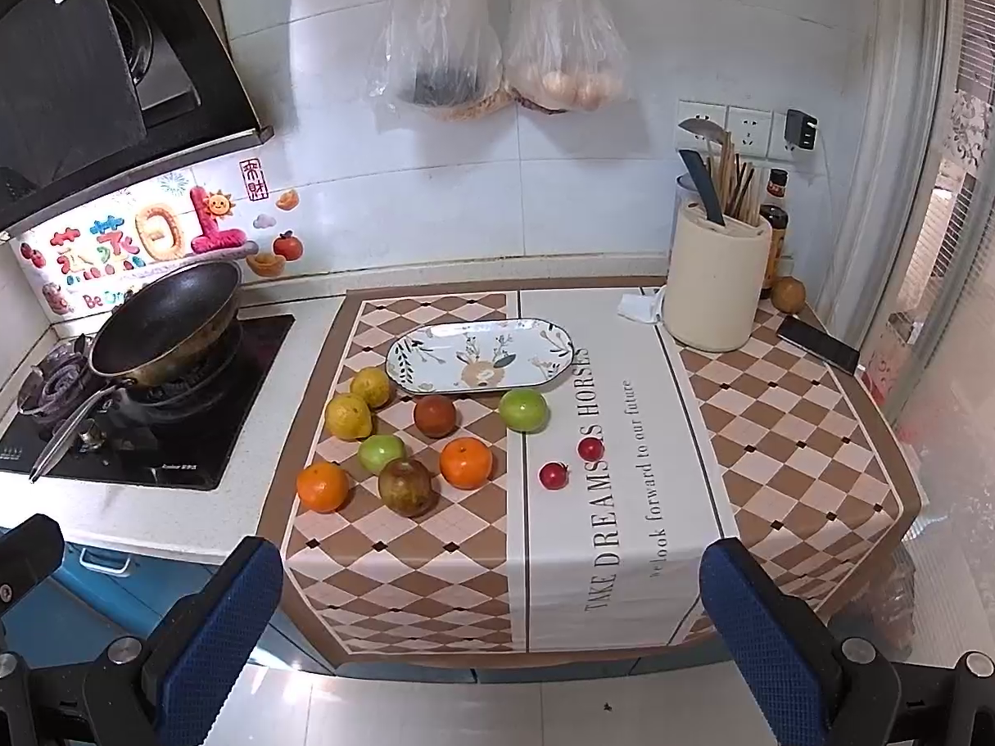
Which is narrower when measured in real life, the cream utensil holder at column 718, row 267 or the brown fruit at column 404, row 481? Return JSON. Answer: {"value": "brown fruit"}
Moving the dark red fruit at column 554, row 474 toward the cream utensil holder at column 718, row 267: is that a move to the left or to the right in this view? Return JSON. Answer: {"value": "right"}
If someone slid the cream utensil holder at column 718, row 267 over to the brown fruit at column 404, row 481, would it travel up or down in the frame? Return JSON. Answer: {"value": "down"}
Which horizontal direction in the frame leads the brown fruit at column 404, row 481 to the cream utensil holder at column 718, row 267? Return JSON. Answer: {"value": "right"}
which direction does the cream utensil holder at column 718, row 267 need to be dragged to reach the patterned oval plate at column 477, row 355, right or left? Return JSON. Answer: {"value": "left"}
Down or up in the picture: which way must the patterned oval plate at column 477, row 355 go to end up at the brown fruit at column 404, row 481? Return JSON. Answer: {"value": "down"}
